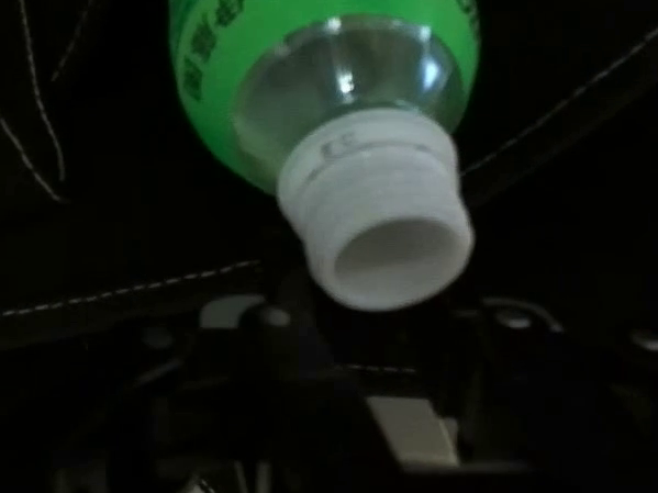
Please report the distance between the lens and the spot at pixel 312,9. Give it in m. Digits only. 0.138
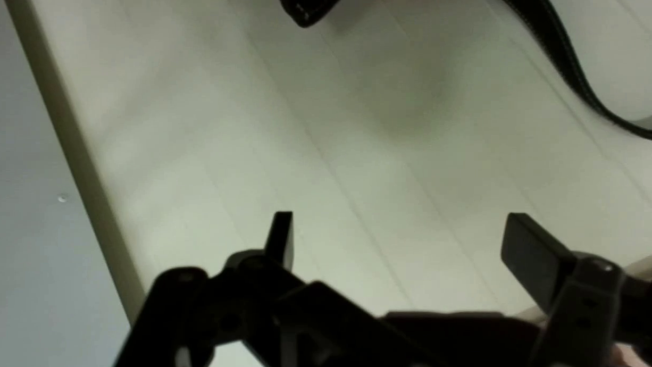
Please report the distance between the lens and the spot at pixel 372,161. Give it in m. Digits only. 0.460
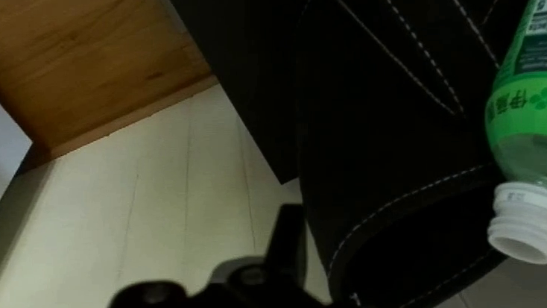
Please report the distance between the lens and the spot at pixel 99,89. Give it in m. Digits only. 1.007
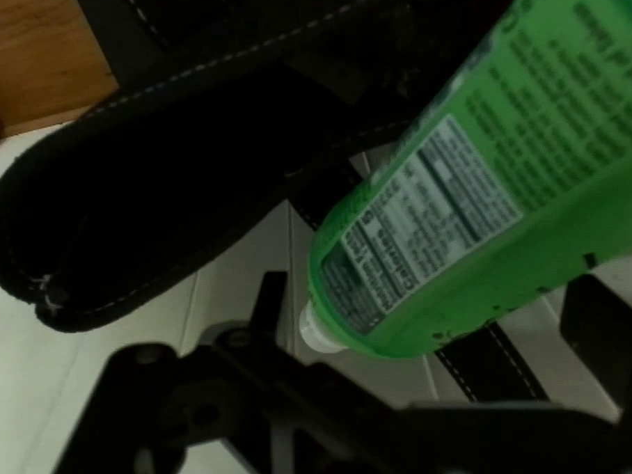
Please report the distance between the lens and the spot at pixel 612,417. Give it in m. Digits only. 0.251
